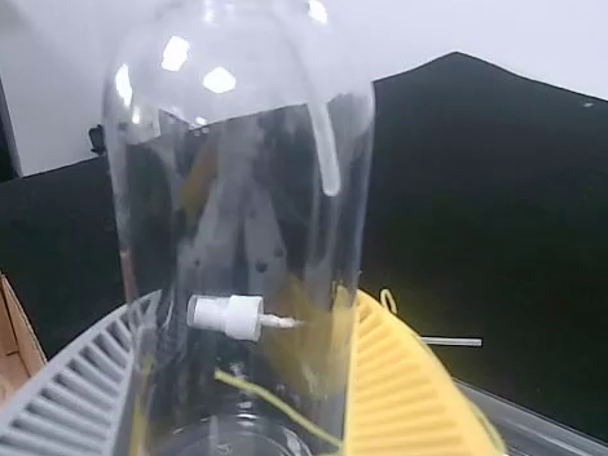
The spot at pixel x=537, y=291 appears at a camera distance of 40.0 cm.
The spot at pixel x=430, y=327 appears at a camera distance of 36.4 cm.
Measured from the camera, the spot at pixel x=578, y=13 is 74.0 cm away.
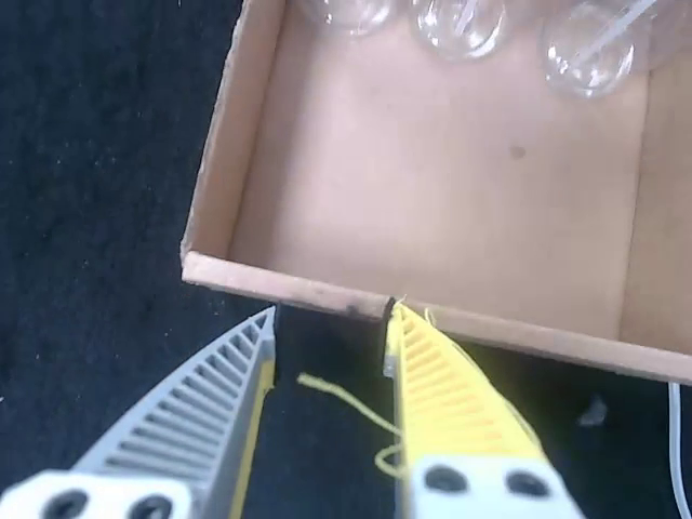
The box at x=433, y=207 appears at a camera distance of 18.8 cm.
The spot at pixel x=276, y=430 appears at a camera distance of 17.4 cm.
Measured from the camera, the spot at pixel x=436, y=239 is 18.6 cm away.
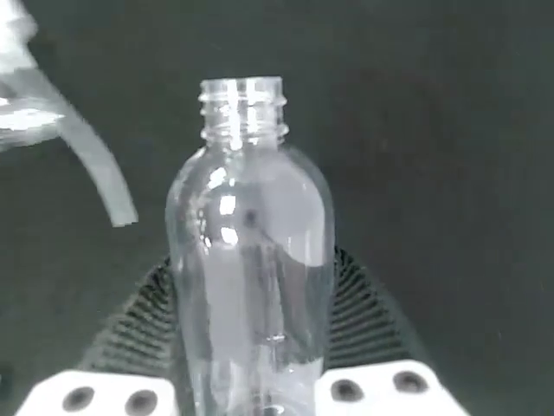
The spot at pixel x=103, y=80 appears at a camera distance of 20.9 cm.
The spot at pixel x=104, y=288 appears at a camera distance of 20.8 cm.
Measured from the camera, the spot at pixel x=184, y=21 is 21.5 cm away.
